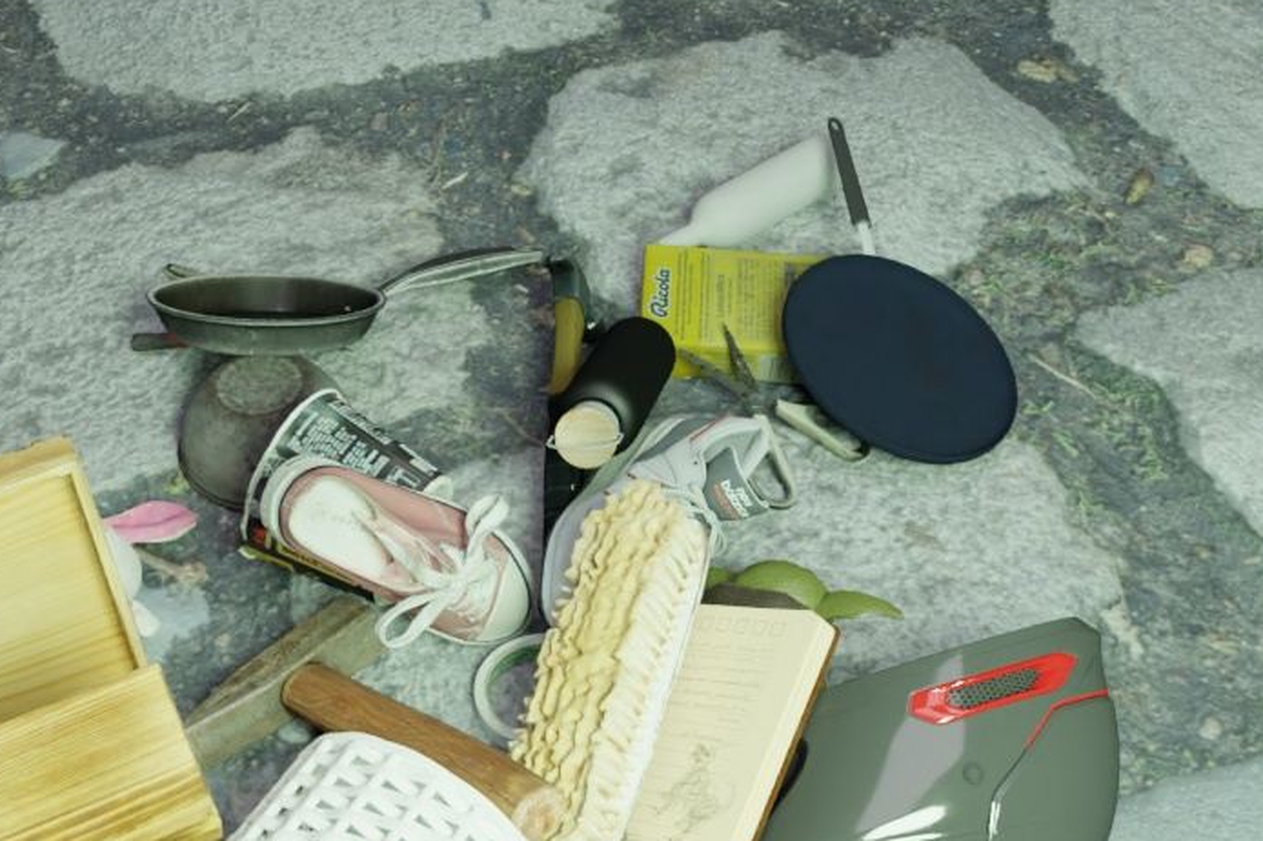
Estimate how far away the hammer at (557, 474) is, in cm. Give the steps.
Edges: (546, 259), (544, 552)
Actual span across the view ≈ 21.9 cm
Span in pixels = sqrt((546 - 544)^2 + (552 - 259)^2) = 293 px
Focal length ≈ 1670 px
Depth = focal length * actual span / span in pixels = 1670 * 21.9 / 293 = 124.8 cm
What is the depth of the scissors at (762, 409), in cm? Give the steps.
Edges: (681, 348), (782, 509)
Actual span across the view ≈ 14.5 cm
Span in pixels = sqrt((782 - 681)^2 + (509 - 348)^2) = 190 px
Depth = focal length * actual span / span in pixels = 1670 * 14.5 / 190 = 127.4 cm
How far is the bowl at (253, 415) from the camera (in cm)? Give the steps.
Edges: (303, 356), (198, 493)
Actual span across the view ≈ 13.3 cm
Span in pixels = sqrt((303 - 198)^2 + (493 - 356)^2) = 173 px
Depth = focal length * actual span / span in pixels = 1670 * 13.3 / 173 = 128.4 cm
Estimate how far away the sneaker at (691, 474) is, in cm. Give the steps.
Edges: (545, 554), (771, 436)
Actual span across the view ≈ 17.6 cm
Span in pixels = sqrt((771 - 545)^2 + (554 - 436)^2) = 255 px
Depth = focal length * actual span / span in pixels = 1670 * 17.6 / 255 = 115.3 cm
